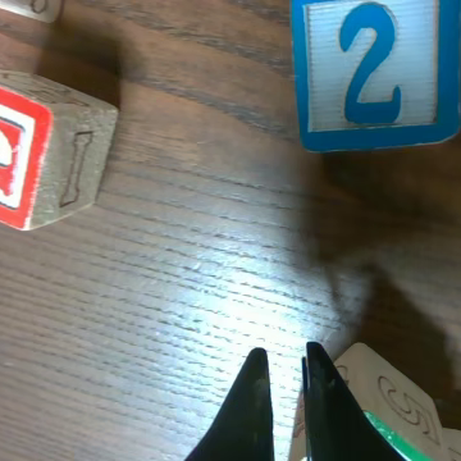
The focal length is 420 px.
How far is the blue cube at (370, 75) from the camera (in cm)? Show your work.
Real span ≈ 2.9 cm
Edges: (296, 75), (459, 75)
Span in pixels = 459 − 296 = 163 px
Depth = focal length × real span ÷ span in pixels = 420 × 2.9 ÷ 163 = 7.5 cm
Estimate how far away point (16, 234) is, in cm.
13.1
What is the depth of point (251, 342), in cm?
12.8
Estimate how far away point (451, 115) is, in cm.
7.5
